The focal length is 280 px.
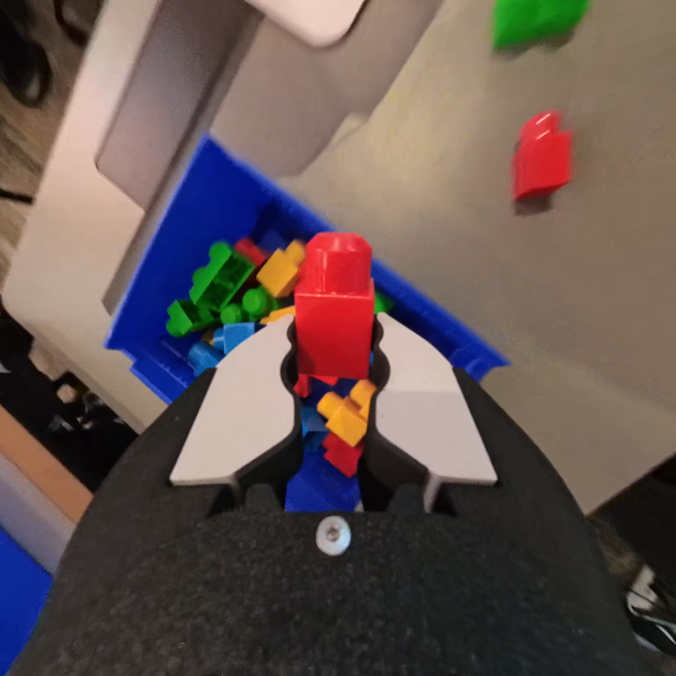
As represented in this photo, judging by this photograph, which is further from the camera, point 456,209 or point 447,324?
point 456,209

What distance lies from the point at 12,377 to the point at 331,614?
111.0 cm

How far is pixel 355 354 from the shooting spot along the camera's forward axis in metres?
0.121

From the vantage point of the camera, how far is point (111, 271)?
14.96 inches

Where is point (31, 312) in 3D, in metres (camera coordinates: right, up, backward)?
(-0.458, 0.038, -0.424)

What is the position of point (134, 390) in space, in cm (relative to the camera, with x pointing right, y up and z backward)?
(-28.9, -7.4, -40.3)

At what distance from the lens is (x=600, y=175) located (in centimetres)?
24.6

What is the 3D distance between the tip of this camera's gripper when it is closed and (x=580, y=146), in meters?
0.283

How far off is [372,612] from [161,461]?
52 mm

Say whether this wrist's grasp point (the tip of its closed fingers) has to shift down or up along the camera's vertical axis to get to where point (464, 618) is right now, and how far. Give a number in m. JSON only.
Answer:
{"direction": "down", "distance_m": 0.049}

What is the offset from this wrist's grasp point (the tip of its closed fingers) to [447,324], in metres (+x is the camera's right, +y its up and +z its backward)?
(0.083, 0.001, -0.069)

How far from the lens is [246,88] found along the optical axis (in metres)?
0.302

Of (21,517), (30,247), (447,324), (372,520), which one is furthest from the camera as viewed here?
(30,247)

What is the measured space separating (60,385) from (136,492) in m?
1.202

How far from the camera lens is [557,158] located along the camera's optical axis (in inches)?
8.88

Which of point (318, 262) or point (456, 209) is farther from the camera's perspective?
point (456, 209)

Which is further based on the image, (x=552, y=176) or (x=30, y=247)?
(x=30, y=247)

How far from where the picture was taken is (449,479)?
0.062 metres

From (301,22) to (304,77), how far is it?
4.5cm

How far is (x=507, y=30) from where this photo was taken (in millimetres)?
232

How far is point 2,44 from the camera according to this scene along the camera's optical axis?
1.116m

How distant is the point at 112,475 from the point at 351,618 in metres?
0.057

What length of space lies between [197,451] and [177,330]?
0.271m

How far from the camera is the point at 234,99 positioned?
1.005 feet

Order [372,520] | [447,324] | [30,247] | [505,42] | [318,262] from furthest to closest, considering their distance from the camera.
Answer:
[30,247], [505,42], [447,324], [318,262], [372,520]

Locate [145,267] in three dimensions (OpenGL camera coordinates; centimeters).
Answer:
(-16.9, 6.2, -25.0)

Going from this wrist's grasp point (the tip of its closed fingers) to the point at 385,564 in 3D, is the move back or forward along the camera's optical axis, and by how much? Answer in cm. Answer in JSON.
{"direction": "back", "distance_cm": 9.8}
